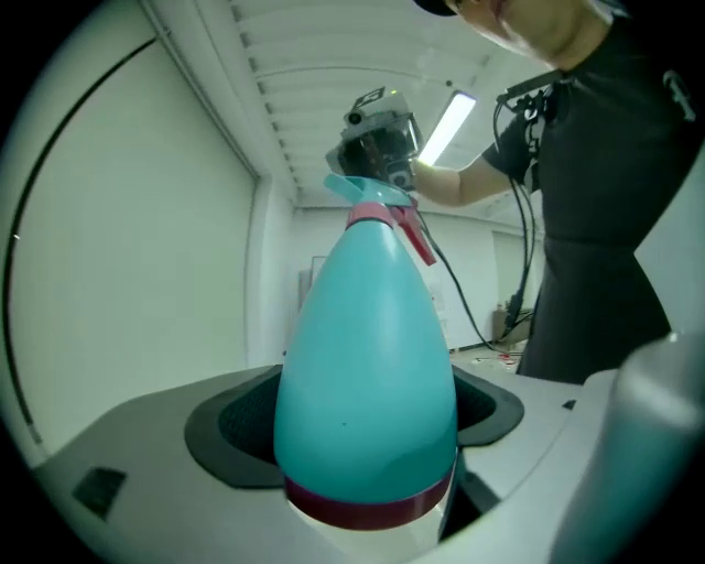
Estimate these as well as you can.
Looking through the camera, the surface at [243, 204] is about one hundred fifty-two centimetres away.
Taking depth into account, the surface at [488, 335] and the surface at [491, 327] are eighteen centimetres apart.
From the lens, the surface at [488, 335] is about two hundred eighty-eight centimetres away.
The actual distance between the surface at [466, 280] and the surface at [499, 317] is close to one hundred seven centimetres.
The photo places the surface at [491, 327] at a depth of two hundred eighty-nine centimetres.
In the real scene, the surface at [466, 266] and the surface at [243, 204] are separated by three hundred sixty-seven centimetres, point to point.
